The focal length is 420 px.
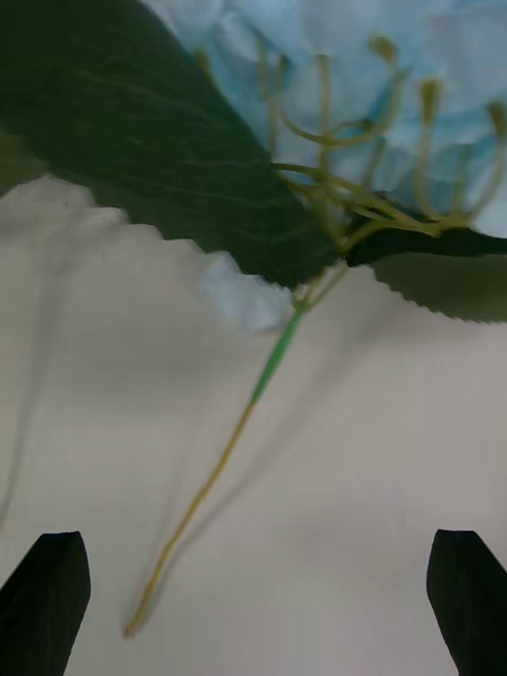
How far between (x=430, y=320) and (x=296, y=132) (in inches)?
3.93

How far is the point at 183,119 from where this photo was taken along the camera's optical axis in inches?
6.92

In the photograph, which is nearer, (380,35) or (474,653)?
(474,653)

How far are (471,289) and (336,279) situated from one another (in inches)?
2.22

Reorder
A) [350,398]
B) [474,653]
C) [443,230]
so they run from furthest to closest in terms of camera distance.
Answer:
[350,398] → [443,230] → [474,653]

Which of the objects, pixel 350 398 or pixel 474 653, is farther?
pixel 350 398

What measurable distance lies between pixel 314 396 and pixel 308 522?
61 mm

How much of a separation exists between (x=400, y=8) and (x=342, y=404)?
167 millimetres

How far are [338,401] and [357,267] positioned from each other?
0.061 metres

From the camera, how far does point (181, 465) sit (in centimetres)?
20.6

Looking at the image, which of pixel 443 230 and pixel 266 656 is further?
pixel 266 656

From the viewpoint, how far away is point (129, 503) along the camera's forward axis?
21.3 cm

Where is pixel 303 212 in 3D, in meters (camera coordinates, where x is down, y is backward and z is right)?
(-0.054, -0.176, 0.023)

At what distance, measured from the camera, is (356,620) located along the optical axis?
19.6cm

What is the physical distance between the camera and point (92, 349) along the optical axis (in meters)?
0.209

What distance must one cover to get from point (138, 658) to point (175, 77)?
0.945 ft

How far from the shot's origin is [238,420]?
198 millimetres

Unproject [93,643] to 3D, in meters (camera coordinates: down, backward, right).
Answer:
(0.167, -0.225, -0.085)

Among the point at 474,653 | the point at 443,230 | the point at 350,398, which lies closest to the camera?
the point at 474,653

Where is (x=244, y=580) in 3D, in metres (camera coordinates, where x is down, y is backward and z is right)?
(0.120, -0.205, -0.002)

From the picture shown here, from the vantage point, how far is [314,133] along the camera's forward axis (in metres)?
0.177

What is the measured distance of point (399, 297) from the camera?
180 millimetres

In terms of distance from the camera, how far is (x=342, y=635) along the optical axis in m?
0.198
